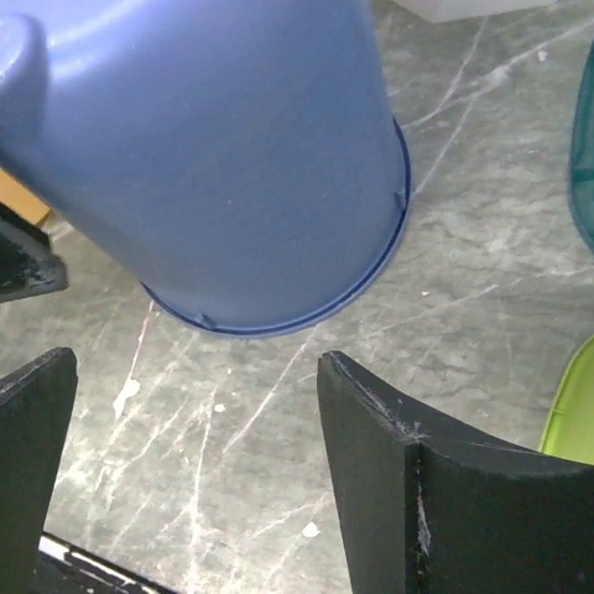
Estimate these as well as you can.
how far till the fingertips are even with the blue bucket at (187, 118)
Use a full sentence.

The fingertips would draw even with the blue bucket at (187, 118) after a forward move of 105 mm.

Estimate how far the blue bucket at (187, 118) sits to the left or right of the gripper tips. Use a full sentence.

Lining my fingers up with the blue bucket at (187, 118) takes a sideways move of 6 mm to the left.

